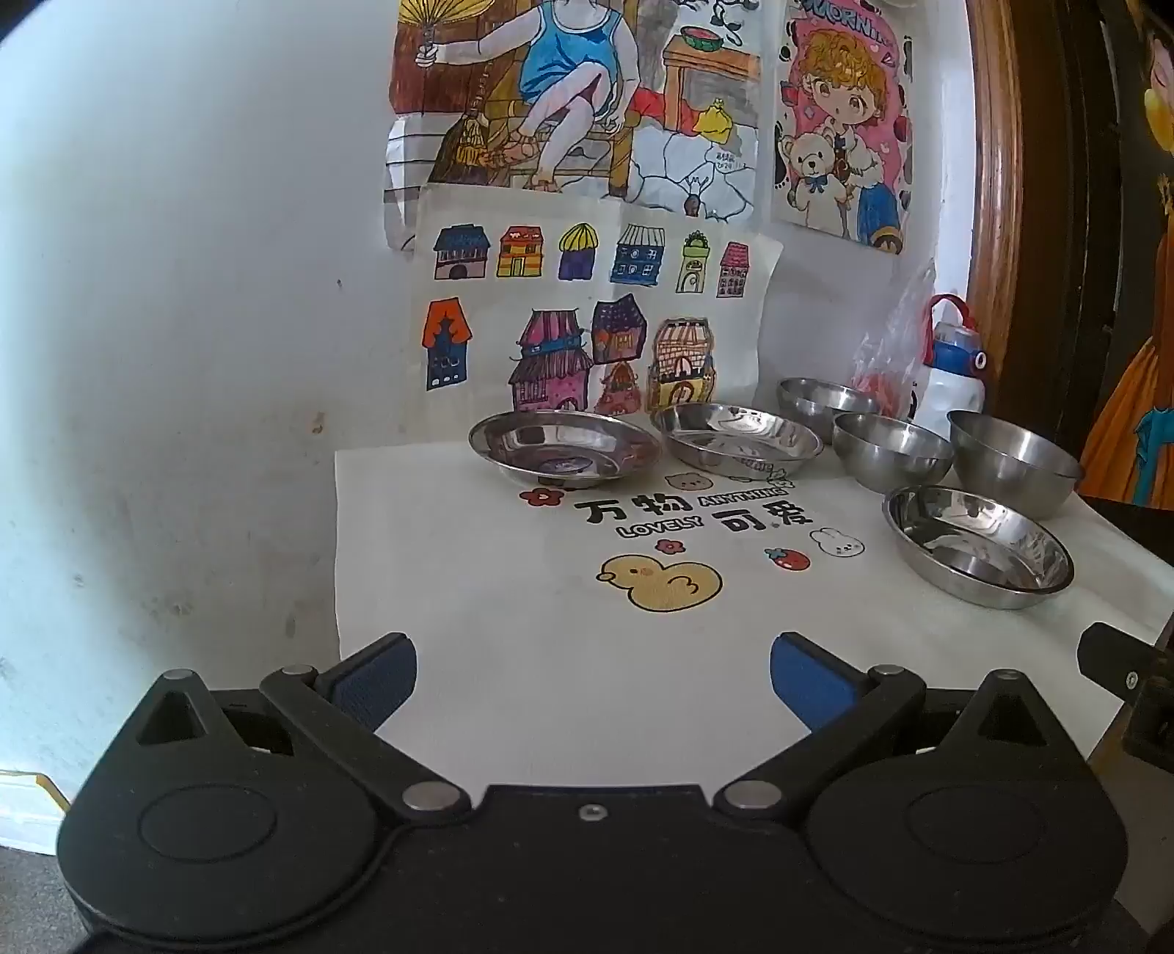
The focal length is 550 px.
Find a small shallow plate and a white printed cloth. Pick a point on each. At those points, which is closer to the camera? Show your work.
Small shallow plate: pixel (563, 446), depth ~ 50.0 cm
White printed cloth: pixel (478, 588), depth ~ 30.4 cm
Depths: 30.4 < 50.0
Answer: white printed cloth
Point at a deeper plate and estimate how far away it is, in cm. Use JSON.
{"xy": [736, 439], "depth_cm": 53.2}
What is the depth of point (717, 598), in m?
0.31
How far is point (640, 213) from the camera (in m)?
0.48
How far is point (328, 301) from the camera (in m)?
0.41
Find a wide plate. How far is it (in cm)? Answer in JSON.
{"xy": [978, 545], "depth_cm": 37.8}
